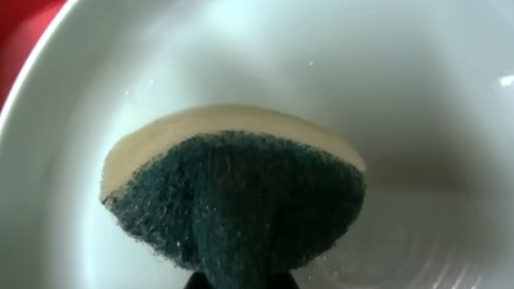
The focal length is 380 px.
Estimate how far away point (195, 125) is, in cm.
9.2
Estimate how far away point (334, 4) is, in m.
0.096
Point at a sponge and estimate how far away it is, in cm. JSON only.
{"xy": [232, 187], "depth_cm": 7.8}
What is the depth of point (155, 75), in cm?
9.1
